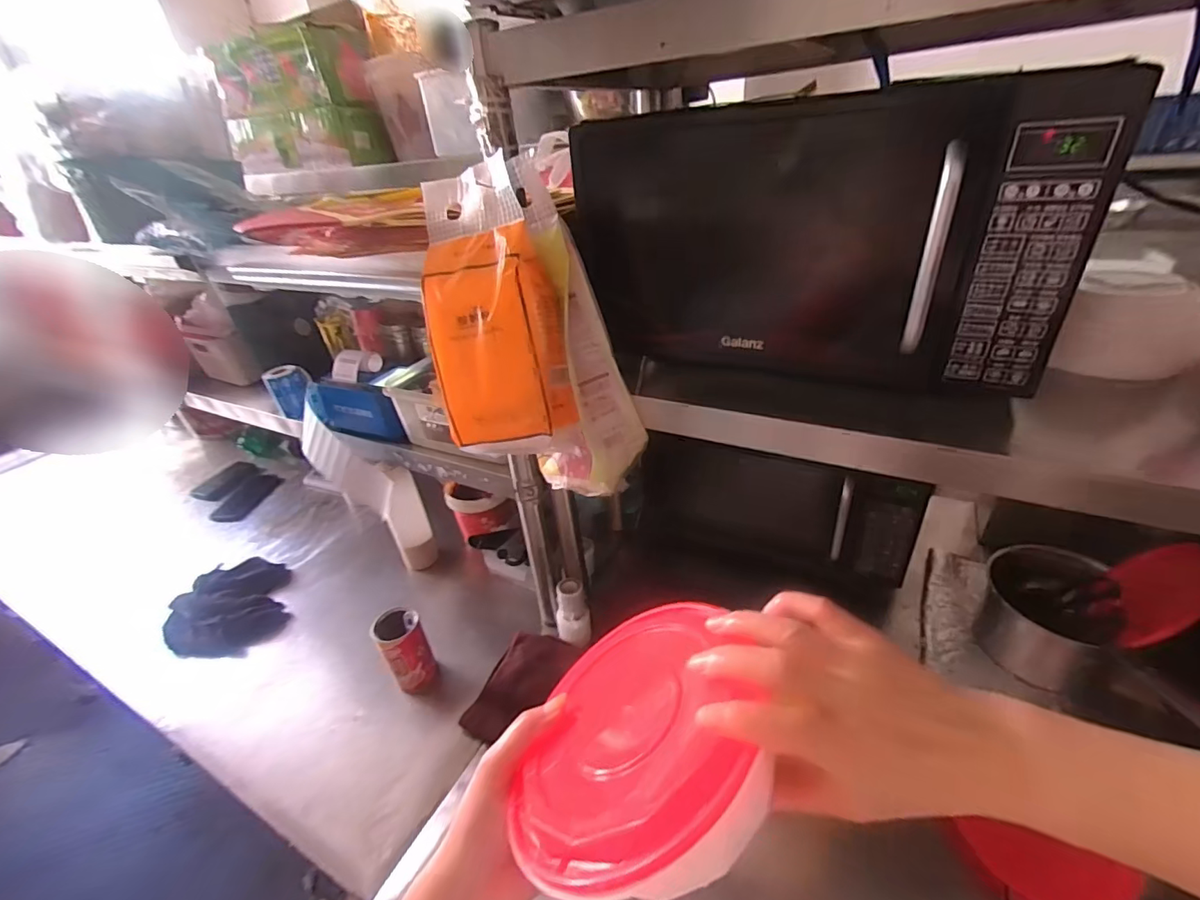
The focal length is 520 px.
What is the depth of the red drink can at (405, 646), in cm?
76.4
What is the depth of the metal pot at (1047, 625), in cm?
71.4
